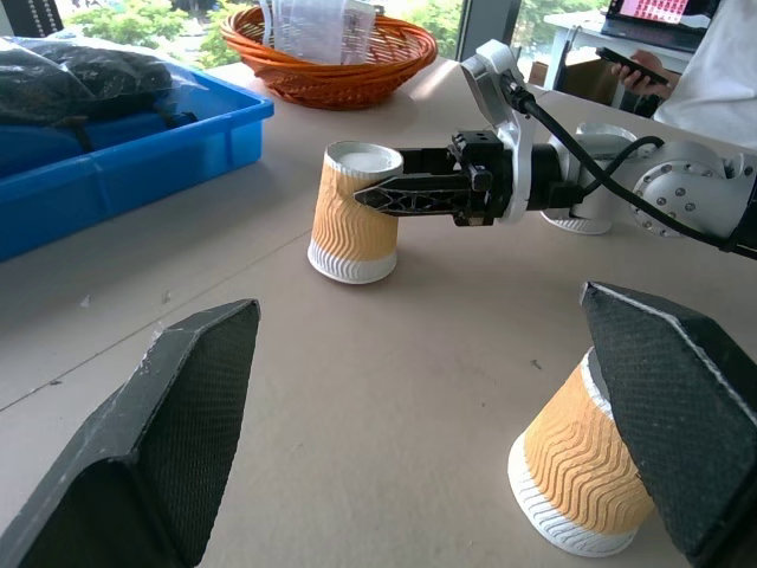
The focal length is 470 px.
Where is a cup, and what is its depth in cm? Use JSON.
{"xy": [353, 243], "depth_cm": 32.0}
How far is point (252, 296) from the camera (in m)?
0.335
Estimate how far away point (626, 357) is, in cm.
8.7
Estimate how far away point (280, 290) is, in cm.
34.4
